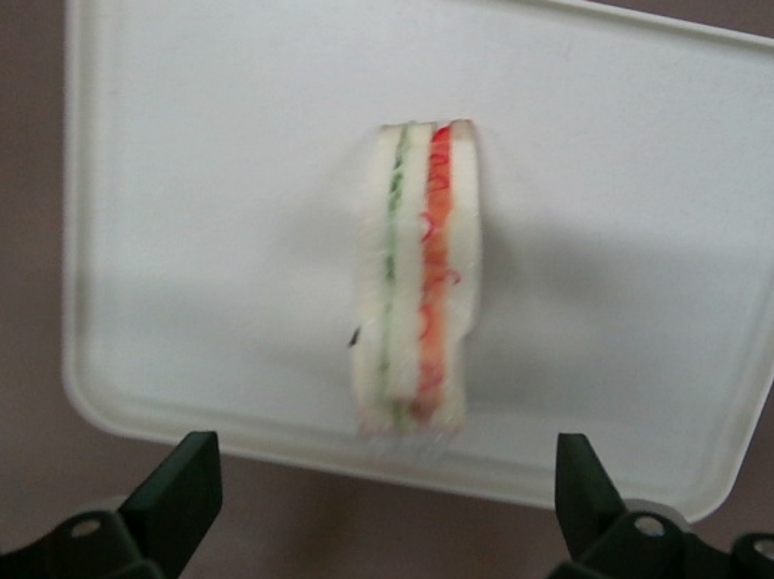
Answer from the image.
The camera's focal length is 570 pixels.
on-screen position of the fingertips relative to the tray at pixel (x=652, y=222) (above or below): below
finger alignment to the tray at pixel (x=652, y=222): 0.125m right and 0.049m up
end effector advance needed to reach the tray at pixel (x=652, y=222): 0.139m
